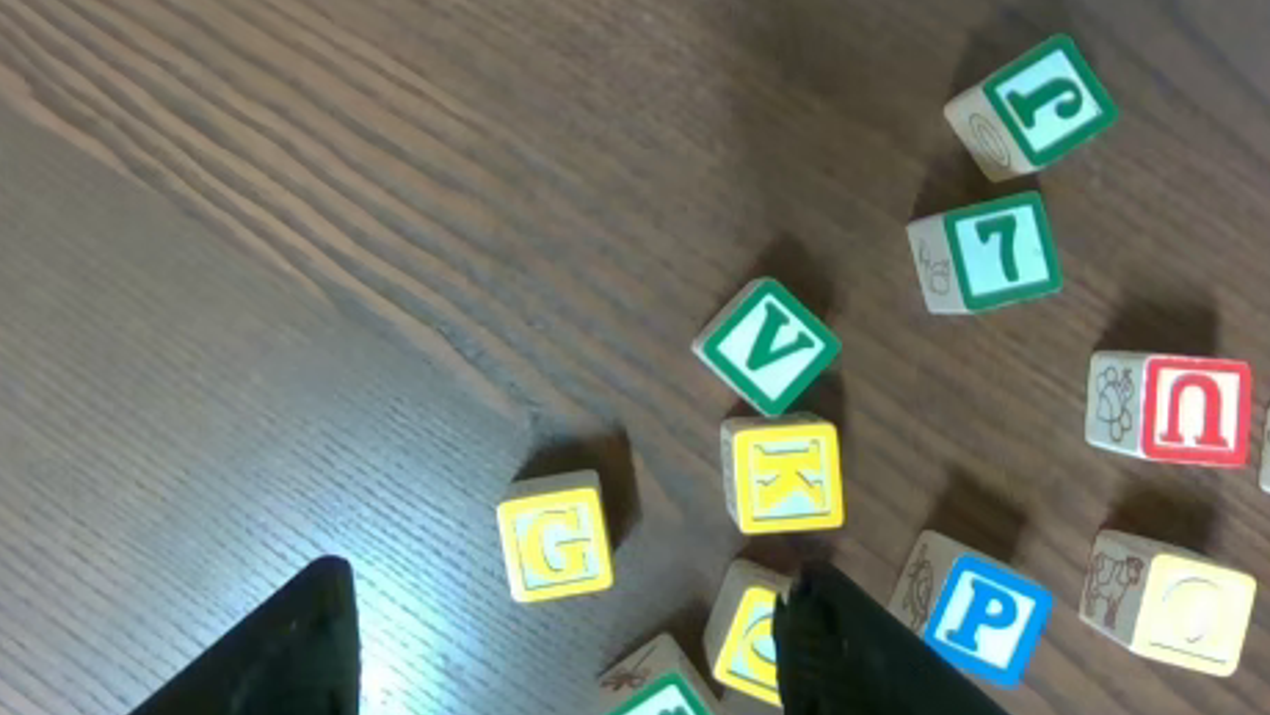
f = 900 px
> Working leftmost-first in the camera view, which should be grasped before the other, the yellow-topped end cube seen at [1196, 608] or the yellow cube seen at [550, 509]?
the yellow cube
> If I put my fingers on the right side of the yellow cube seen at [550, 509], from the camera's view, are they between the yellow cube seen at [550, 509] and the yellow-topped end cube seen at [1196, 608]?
yes
